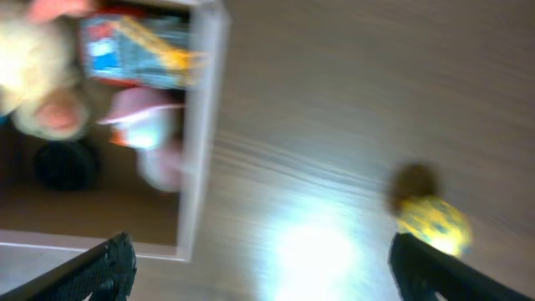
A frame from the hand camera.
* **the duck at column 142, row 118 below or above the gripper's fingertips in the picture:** Above
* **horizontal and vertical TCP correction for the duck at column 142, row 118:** Left 10.2 centimeters; up 0.2 centimeters
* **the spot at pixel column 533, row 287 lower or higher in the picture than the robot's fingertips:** Lower
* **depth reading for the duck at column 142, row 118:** 22.3 centimeters
